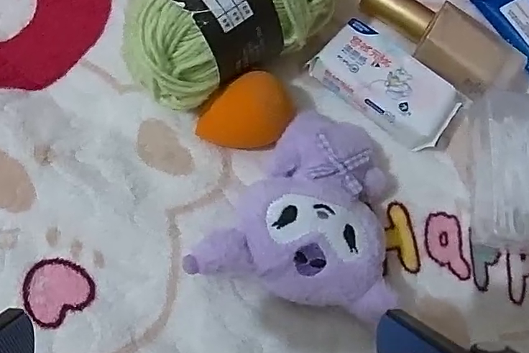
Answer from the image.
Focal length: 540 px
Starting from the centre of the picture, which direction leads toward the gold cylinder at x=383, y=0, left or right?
Right
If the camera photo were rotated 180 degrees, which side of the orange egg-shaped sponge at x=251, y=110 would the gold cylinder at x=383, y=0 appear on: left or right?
Left
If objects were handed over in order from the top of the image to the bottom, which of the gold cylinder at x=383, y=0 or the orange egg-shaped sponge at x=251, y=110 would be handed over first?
The gold cylinder
